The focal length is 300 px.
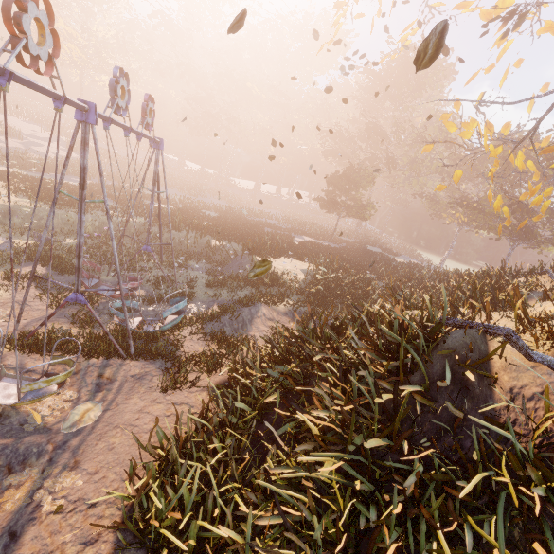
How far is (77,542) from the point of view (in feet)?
14.6

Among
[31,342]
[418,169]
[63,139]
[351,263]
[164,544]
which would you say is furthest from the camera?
[63,139]

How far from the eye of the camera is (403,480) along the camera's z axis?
3655 millimetres

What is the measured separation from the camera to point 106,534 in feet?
15.0

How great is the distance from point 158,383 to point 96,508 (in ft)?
10.1

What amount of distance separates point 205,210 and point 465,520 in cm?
3784

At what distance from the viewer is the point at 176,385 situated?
8.20 metres

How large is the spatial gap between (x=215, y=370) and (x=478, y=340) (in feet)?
22.5

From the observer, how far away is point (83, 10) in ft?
163

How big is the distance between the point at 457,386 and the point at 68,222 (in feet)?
70.5

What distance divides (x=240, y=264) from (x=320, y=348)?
11.5 m

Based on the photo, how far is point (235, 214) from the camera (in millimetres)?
38816

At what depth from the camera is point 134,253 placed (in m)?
17.7

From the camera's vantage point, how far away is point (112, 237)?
758 centimetres

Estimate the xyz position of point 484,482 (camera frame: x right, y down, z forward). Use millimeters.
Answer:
(2507, 2484, 3509)

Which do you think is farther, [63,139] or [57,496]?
[63,139]

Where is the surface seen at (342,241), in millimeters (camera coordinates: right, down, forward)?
(8560, -4644, 39384)

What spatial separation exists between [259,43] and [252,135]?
16322mm

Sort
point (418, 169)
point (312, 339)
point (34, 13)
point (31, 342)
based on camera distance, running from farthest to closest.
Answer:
point (418, 169)
point (31, 342)
point (312, 339)
point (34, 13)

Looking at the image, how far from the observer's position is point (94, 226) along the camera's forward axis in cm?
1977

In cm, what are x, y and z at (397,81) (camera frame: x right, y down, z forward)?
(1617, -2608, 4094)

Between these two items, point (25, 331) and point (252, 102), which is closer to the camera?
point (25, 331)

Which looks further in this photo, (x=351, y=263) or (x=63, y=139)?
(x=63, y=139)
